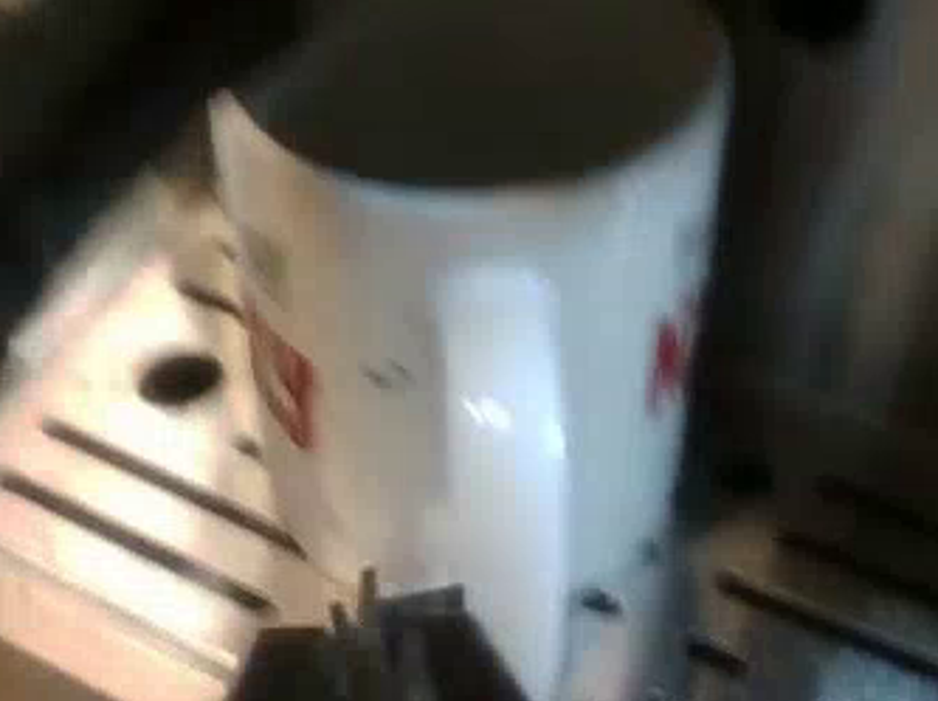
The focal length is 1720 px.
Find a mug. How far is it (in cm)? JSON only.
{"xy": [466, 181], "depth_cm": 26.2}
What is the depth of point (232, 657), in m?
0.32
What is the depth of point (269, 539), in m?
0.34
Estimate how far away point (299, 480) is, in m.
0.30
